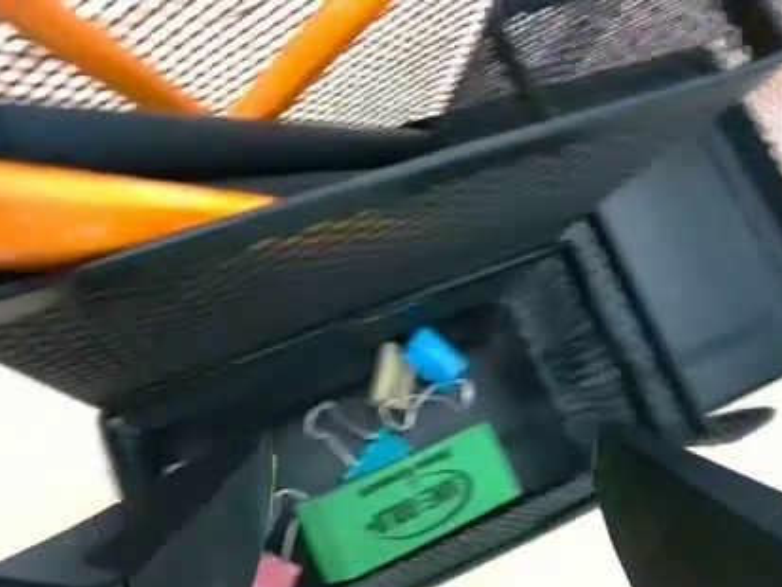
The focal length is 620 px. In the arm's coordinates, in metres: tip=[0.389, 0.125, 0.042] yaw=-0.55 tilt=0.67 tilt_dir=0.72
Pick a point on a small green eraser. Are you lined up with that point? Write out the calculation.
Small green eraser: at (408, 497)
Going straight down, the gripper lands at: (393, 471)
Error right in the picture ≈ 0.003 m
Error up in the picture ≈ -0.005 m
Picture right, in the arm's axes = (cos(yaw), sin(yaw)) = (cos(-0.55), sin(-0.55)) = (0.853, -0.523)
Picture up, in the arm's axes = (-sin(yaw), cos(yaw)) = (0.523, 0.853)
Move = error right × picture right + error up × picture up = 0.003 × (0.853, -0.523) + (-0.005) × (0.523, 0.853) = (0.000, -0.006) m
New position = tip + move = (0.389, 0.125) + (0.000, -0.006) = (0.389, 0.119) m
Length of the move = √(0.000² + (-0.006)²) = 0.006 m
Lined up (within 0.02 m)? 0.006 < 0.02, so yes
